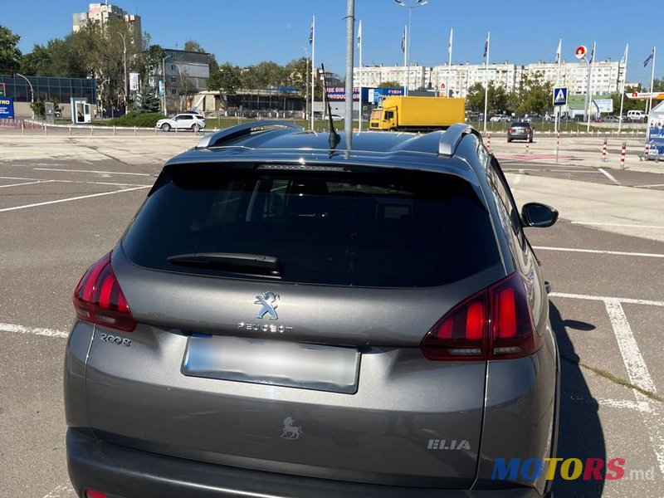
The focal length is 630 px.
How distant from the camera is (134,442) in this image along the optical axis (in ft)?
7.19

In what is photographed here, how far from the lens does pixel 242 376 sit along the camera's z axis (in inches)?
81.1

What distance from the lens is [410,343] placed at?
2.00 metres

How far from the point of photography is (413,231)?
7.27ft

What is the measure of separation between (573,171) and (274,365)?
71.7 ft

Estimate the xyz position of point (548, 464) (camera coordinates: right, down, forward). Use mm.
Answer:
(743, 740, 2176)

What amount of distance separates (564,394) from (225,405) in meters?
2.76

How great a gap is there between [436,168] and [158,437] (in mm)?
1358

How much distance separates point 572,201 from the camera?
14.0m

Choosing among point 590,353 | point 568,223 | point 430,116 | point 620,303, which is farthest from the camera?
point 430,116

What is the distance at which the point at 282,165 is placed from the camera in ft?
7.80

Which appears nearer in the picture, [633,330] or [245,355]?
[245,355]

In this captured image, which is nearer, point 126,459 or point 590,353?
point 126,459

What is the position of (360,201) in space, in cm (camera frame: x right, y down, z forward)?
(10, -17, 231)

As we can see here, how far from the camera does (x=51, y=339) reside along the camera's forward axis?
16.1ft

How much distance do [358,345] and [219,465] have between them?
0.63 meters

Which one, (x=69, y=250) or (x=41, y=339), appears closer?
(x=41, y=339)

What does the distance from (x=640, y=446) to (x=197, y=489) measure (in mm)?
2528

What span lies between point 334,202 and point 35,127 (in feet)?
195

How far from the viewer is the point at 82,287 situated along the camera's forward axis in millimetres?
2449

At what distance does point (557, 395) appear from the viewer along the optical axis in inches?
100

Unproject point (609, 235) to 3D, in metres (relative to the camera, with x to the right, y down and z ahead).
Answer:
(4.34, -0.21, 9.89)

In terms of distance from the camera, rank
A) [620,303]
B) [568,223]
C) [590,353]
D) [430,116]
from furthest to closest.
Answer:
[430,116], [568,223], [620,303], [590,353]
